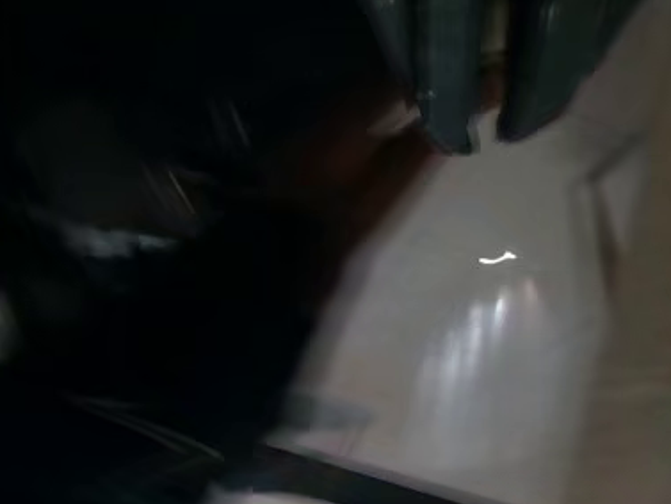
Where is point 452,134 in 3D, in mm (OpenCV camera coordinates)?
(15, -15, 89)

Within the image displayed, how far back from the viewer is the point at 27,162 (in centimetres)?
100.2

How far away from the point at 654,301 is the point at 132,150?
715mm

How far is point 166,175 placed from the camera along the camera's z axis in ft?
3.172

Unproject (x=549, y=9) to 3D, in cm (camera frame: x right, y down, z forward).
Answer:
(2.1, -2.4, 6.8)

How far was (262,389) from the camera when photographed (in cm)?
82.6

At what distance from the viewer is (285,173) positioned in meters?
0.905

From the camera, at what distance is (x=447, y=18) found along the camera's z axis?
0.231 ft

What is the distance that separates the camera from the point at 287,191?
88.8cm

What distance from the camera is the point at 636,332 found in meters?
0.428

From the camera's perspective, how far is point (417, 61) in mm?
77

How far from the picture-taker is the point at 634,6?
0.230 ft

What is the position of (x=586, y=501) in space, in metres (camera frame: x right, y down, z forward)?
(0.287, 0.286, 0.792)
